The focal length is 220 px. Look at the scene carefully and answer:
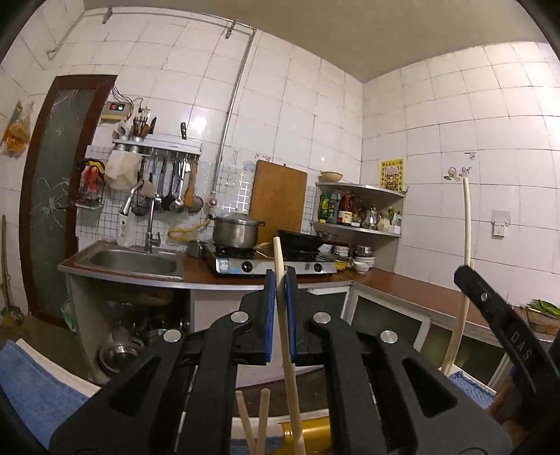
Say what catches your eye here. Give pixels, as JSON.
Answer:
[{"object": "yellow holder", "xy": [308, 432]}]

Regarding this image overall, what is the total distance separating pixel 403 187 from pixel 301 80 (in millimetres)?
1270

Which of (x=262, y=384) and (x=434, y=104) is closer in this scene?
(x=262, y=384)

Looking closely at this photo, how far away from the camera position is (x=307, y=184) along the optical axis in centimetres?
172.0

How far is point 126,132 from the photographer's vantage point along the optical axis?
99.1 centimetres

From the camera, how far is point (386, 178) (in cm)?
172.7

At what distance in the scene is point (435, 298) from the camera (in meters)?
0.920

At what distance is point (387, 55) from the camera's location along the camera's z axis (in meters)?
1.392

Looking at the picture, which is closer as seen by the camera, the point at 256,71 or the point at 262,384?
the point at 262,384

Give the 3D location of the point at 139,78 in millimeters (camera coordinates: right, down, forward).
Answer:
(-975, -1009, 1013)

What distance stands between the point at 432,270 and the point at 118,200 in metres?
2.172

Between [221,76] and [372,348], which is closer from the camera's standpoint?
[372,348]

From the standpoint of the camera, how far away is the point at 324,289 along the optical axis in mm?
1127

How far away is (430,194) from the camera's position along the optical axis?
1.335m

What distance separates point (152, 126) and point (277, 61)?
117.5 centimetres

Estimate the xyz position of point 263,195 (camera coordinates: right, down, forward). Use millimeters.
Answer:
(-117, -196, 1516)

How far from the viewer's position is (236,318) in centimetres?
7.7

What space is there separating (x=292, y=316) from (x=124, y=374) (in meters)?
0.069
